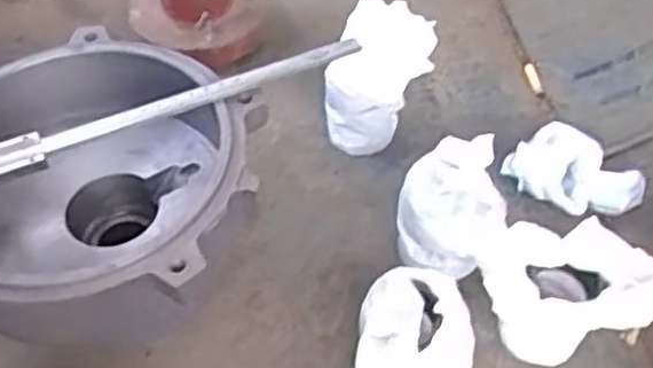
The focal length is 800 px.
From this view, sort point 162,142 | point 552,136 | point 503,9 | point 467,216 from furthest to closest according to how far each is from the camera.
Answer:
1. point 503,9
2. point 552,136
3. point 162,142
4. point 467,216

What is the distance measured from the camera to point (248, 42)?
0.649 m

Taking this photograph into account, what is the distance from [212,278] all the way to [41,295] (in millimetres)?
149

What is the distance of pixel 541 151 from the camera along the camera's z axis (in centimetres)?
58.1

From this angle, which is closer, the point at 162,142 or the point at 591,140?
the point at 162,142

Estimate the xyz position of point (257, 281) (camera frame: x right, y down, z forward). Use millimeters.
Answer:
(-46, 65, 534)

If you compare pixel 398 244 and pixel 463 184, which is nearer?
pixel 463 184

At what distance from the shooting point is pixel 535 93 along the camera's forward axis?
647 millimetres

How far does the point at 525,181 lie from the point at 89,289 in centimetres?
32.0

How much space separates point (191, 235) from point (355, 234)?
15.7 cm

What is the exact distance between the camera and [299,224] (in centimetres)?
56.2

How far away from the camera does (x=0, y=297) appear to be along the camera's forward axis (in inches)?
15.88

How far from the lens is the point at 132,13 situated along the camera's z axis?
0.666 metres

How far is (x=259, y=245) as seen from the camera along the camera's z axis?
0.548 meters

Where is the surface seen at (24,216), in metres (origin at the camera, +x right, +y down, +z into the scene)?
(-0.183, 0.019, 0.484)

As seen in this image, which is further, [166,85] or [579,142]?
[579,142]

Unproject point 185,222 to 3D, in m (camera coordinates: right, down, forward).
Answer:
(-0.077, 0.021, 0.438)

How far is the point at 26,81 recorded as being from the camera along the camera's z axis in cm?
51.0

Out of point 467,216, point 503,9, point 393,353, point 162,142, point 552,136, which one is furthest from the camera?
point 503,9

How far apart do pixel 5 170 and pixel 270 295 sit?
0.608 feet

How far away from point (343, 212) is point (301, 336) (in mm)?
100

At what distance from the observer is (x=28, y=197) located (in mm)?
473

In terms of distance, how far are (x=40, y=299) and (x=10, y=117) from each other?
5.65 inches
